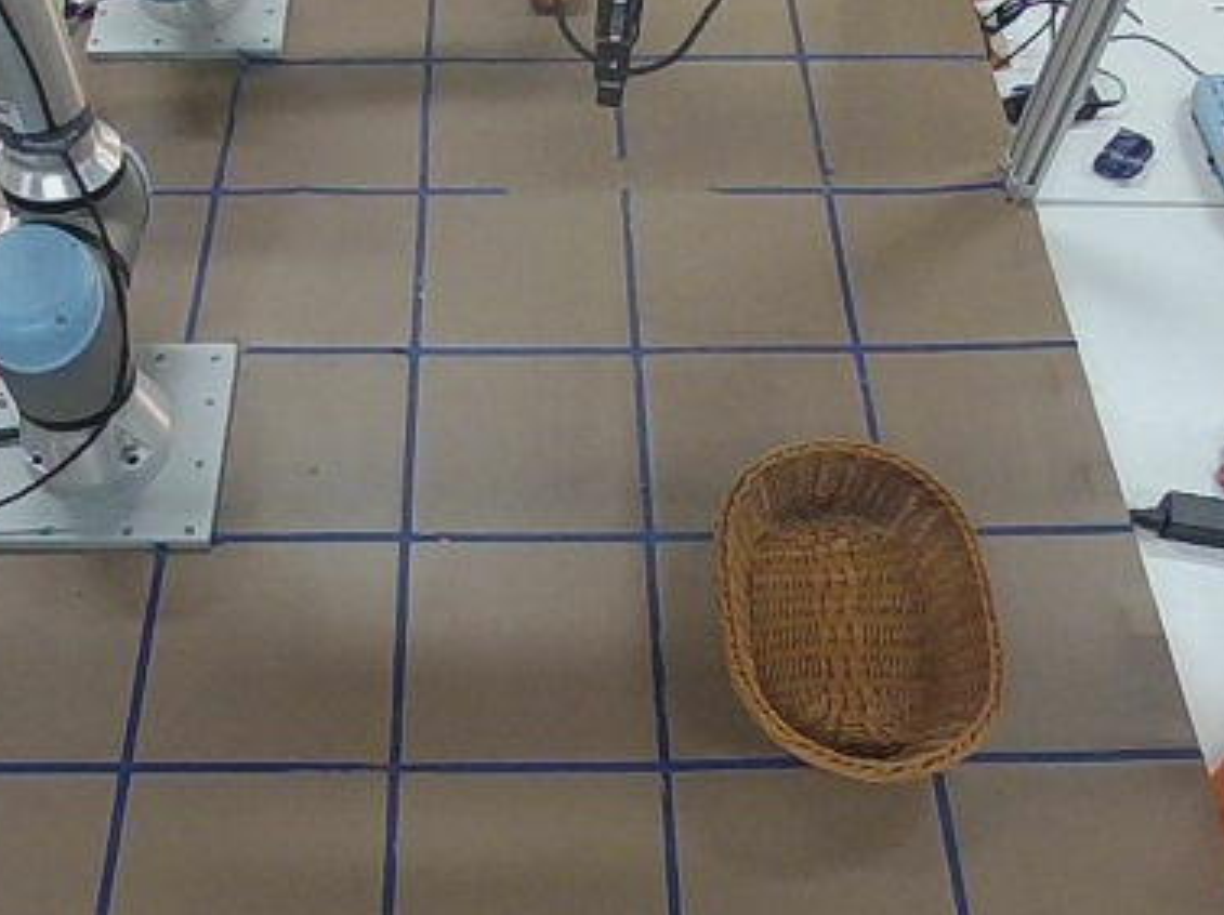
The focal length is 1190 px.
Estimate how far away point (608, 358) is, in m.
1.298
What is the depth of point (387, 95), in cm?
151.0
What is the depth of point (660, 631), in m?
1.130
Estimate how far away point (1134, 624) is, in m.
1.130
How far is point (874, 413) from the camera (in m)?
1.256
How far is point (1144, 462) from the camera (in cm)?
131.5
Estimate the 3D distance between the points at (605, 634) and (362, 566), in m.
0.249
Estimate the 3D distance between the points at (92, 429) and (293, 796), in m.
0.400
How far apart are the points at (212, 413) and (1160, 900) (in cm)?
100.3
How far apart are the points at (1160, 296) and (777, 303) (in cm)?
50.0
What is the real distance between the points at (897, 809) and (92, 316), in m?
0.824
